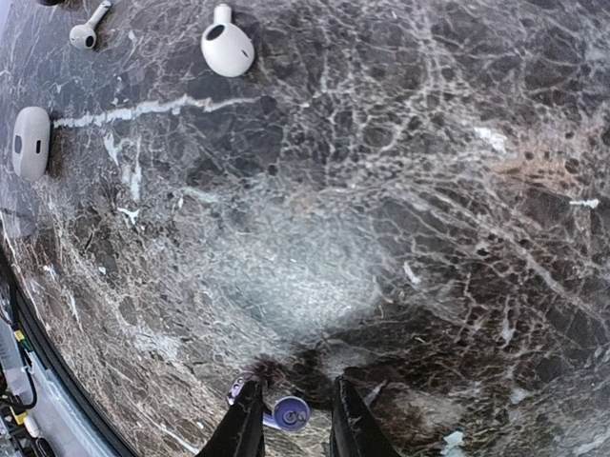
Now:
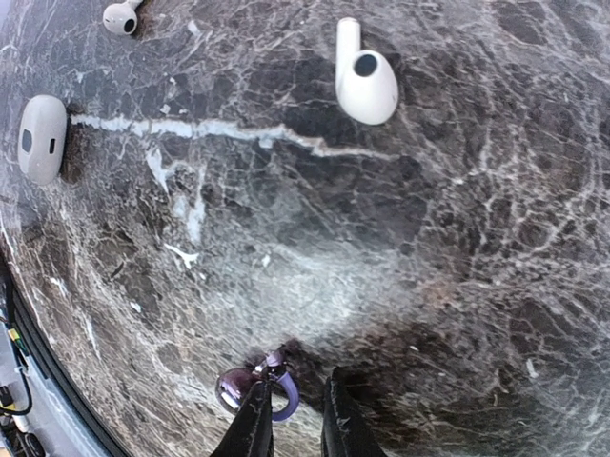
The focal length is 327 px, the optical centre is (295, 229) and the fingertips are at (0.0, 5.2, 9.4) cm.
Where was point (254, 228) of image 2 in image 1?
[171, 178]
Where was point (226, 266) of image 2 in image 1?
[156, 214]
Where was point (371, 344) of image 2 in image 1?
[259, 261]
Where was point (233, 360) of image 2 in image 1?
[168, 300]
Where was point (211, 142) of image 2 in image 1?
[143, 119]
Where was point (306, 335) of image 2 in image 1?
[213, 262]
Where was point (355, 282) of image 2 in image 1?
[240, 206]
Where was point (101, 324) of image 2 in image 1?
[80, 295]
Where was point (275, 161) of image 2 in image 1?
[182, 122]
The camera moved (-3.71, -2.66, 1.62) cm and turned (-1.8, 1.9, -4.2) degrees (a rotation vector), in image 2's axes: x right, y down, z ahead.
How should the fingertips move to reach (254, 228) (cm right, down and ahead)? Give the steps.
In image 1: (171, 178)
Lens distortion: small
With the camera's turn undone = (171, 178) rotated by (1.8, -1.9, 4.2) degrees = (162, 157)
Parallax in x = 162 − 254 = -92 px
Pixels from centre = 162 − 295 = -133 px
Depth = (focal length × move right − pixels from centre × move ahead) ÷ parallax = (327 × (-3.71) − (-133) × 1.62) ÷ (-92) = (-1213.17 − (-215.46)) ÷ (-92) = -997.71 ÷ (-92) = 10.8 cm
Right of the camera = (x − centre x) × depth ÷ focal length = (254 − 295) × 10.8 ÷ 327 = -1.4 cm
Down from the camera = (y − centre y) × depth ÷ focal length = (228 − 229) × 10.8 ÷ 327 = 0.0 cm
From the fingertips = (right, down, depth) − fingertips = (-1.4, 0.0, 10.8) − (0.0, 5.2, 9.4) = (-1.4, -5.2, 1.4) cm
Between the fingers? no
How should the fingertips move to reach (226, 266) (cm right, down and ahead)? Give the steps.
In image 1: (156, 214)
Lens distortion: too large to triangulate
Estimated depth ≈ 10.7 cm
Right of the camera = (x − centre x) × depth ÷ focal length = (226 − 295) × 10.7 ÷ 327 = -2.3 cm
Down from the camera = (y − centre y) × depth ÷ focal length = (266 − 229) × 10.7 ÷ 327 = 1.2 cm
From the fingertips = (right, down, depth) − fingertips = (-2.3, 1.2, 10.7) − (0.0, 5.2, 9.4) = (-2.3, -4.0, 1.3) cm
Between the fingers? no
